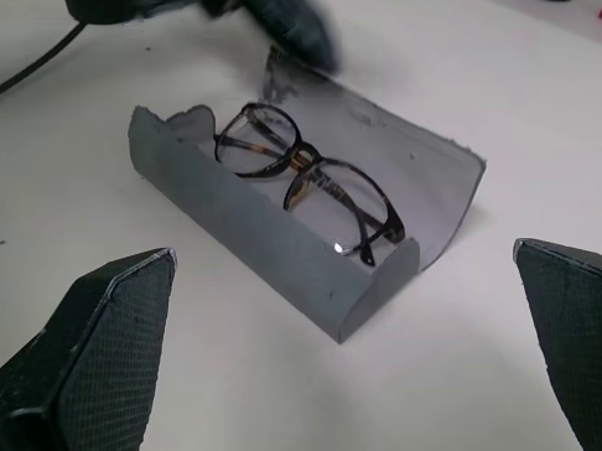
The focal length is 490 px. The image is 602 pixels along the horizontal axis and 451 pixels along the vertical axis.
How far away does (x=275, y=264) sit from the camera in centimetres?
21.4

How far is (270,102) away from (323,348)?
0.171 m

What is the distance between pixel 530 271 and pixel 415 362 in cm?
11.7

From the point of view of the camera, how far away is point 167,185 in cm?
25.3

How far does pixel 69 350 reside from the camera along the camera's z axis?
62mm

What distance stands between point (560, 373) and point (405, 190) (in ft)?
0.626

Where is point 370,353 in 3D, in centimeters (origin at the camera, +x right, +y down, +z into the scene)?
(2.9, 5.4, 20.4)

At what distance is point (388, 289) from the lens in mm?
218

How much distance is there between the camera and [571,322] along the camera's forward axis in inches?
3.16

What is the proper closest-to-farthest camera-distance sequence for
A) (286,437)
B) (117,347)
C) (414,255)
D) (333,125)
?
(117,347) < (286,437) < (414,255) < (333,125)

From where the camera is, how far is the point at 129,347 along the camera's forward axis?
0.249ft

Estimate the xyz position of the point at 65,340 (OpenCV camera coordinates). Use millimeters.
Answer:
(-31, 15, 63)

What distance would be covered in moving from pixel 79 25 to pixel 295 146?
23.2 cm

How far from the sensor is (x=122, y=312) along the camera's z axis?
73 mm

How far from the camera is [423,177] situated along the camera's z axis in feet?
0.859

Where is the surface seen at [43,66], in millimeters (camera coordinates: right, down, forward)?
(-187, -116, 354)

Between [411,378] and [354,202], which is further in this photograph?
[354,202]

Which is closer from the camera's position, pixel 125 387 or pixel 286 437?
pixel 125 387

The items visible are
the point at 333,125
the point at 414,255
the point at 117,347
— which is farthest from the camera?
the point at 333,125

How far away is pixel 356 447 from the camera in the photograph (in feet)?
0.561

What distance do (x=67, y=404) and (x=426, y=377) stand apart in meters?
0.162

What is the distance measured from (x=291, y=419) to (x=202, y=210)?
10.9 centimetres

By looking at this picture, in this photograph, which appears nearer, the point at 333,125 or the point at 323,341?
the point at 323,341
